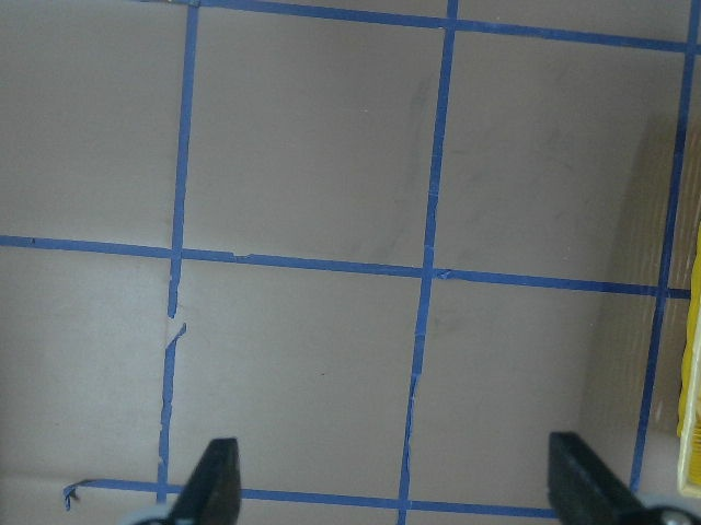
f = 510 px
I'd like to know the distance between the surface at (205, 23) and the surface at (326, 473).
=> 44.9 cm
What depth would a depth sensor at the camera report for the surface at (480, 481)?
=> 51.6 cm
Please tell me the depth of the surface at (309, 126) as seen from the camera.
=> 48.1 cm
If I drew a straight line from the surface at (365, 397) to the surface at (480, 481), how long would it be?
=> 14.7 cm
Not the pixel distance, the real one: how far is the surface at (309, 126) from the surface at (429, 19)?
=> 15.0 cm
